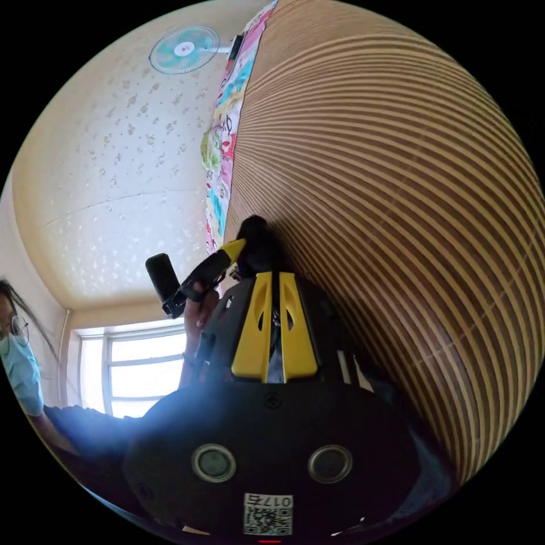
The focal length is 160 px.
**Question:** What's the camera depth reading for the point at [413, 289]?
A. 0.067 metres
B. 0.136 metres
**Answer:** A

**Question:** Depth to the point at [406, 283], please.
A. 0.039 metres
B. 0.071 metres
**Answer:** B

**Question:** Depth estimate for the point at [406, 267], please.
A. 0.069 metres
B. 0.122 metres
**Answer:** A

